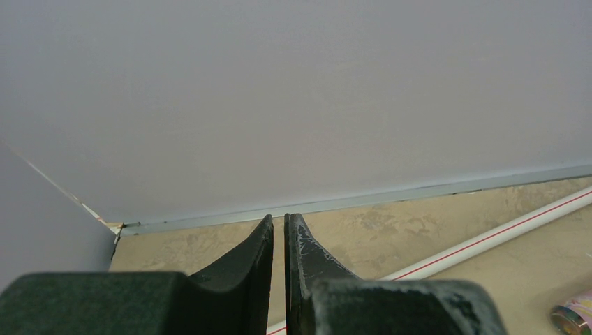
(1) Do you think the spot at column 490, row 264 or the pink-and-brown cylinder located at column 574, row 318 is closer to the camera?
Solution: pink-and-brown cylinder located at column 574, row 318
(2) Do you think the spot at column 259, row 292 or the spot at column 166, row 240 is closer to the camera?
Solution: spot at column 259, row 292
(3) Do you think the spot at column 318, row 31 or the spot at column 91, row 196 is closer to the camera?
Solution: spot at column 318, row 31
